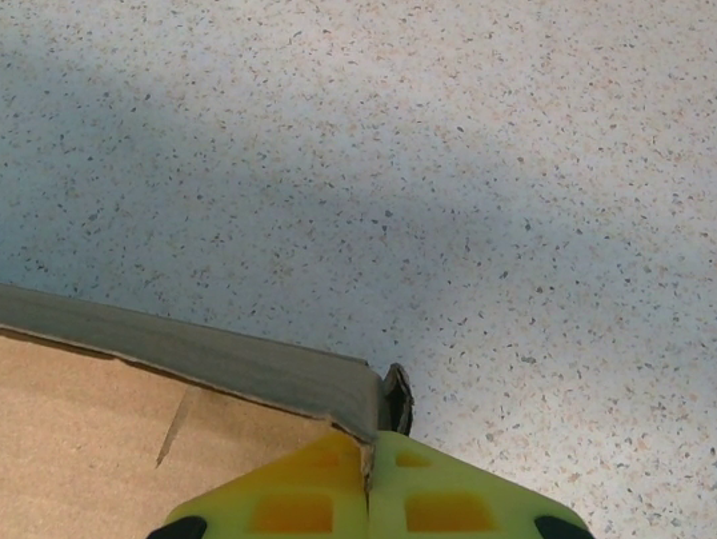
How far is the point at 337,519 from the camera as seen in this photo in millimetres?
65

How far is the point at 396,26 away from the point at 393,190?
11.7 centimetres

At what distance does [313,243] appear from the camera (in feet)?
0.96

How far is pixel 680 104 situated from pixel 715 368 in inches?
6.23

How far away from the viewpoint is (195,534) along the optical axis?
6.1 cm

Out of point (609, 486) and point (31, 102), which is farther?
point (31, 102)

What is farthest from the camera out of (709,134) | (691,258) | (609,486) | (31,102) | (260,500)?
(31,102)

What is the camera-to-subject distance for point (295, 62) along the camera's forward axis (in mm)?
329

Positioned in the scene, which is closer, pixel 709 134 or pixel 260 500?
pixel 260 500

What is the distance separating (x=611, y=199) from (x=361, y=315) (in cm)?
15.6

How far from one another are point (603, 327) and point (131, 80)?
316 millimetres

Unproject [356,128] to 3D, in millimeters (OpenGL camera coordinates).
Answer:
(-1, 84, -313)

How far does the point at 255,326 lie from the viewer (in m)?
0.28

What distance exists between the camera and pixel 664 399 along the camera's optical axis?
0.26m

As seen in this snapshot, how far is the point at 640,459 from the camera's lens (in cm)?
25.3

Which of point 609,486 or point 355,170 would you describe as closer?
point 609,486

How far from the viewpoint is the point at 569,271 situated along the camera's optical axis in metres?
0.28

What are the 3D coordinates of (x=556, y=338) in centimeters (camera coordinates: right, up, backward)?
(10.3, -3.6, -27.2)

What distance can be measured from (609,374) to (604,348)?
1.3 centimetres

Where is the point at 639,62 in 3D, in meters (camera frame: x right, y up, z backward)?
(0.175, 0.129, -0.321)

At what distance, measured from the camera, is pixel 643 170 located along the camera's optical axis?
299 mm

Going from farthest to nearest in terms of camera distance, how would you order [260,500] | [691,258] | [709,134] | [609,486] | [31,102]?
[31,102]
[709,134]
[691,258]
[609,486]
[260,500]

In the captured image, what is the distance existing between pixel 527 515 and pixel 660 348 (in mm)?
246
